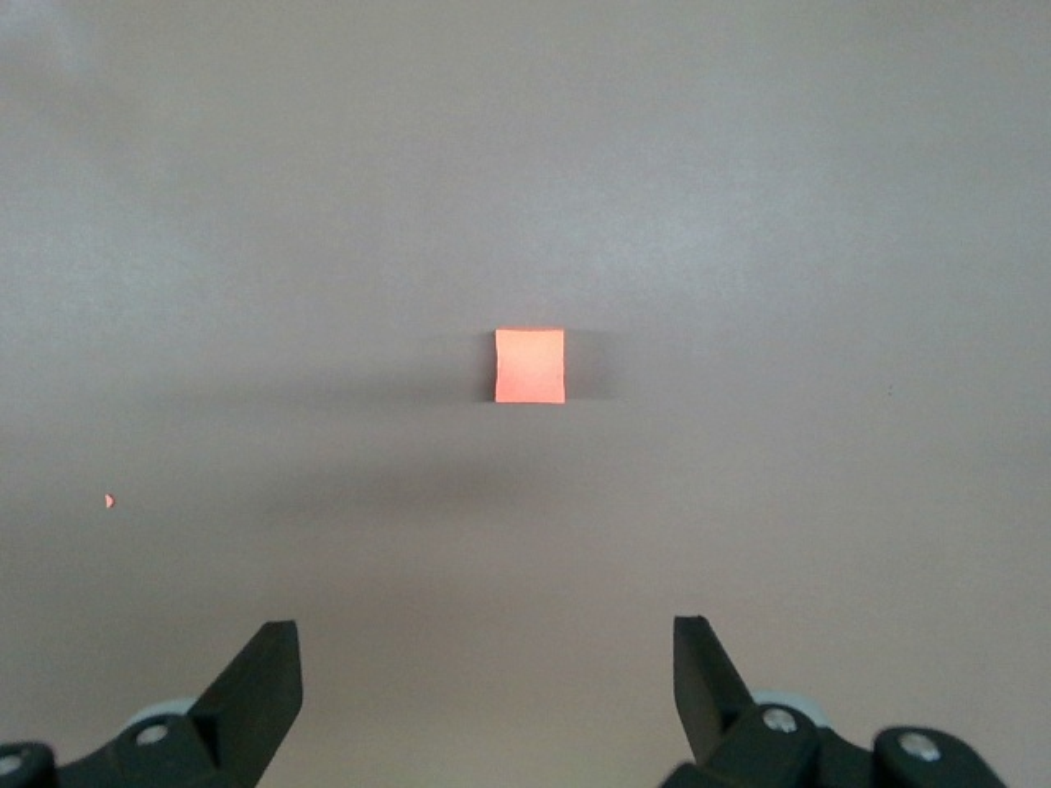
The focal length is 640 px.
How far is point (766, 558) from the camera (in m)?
0.621
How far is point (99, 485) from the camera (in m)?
0.640
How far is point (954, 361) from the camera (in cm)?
58.3
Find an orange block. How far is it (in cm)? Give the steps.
Location: (531, 353)
Opposite edges: (530, 329), (530, 403)
Span in pixels = 403 − 329 = 74 px
Real span ≈ 6.3 cm
Distance from the camera = focal length × real span / span in pixels = 640 × 6.3 / 74 = 54.5 cm
